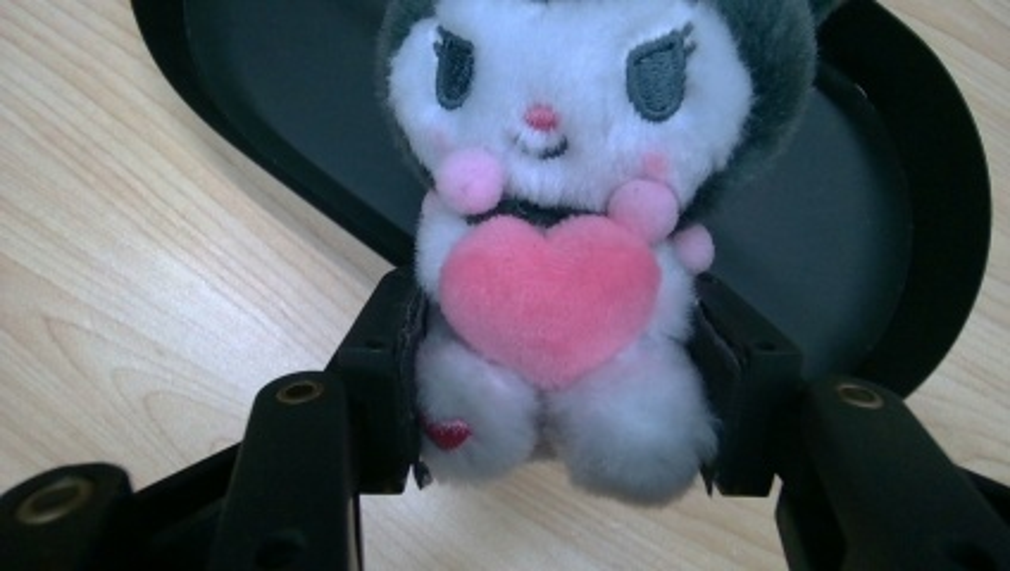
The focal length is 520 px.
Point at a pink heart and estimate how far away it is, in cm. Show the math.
Location: (549, 291)
Opposite edges: (441, 302), (653, 302)
Apparent size = 653 − 441 = 212 px
Physical size ≈ 2.7 cm
Depth = focal length × physical size ÷ apparent size = 520 × 2.7 ÷ 212 = 6.6 cm
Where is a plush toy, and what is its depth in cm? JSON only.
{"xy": [587, 110], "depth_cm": 6.2}
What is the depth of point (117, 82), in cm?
19.1
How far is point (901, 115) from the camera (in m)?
0.179
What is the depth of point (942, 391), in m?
0.186
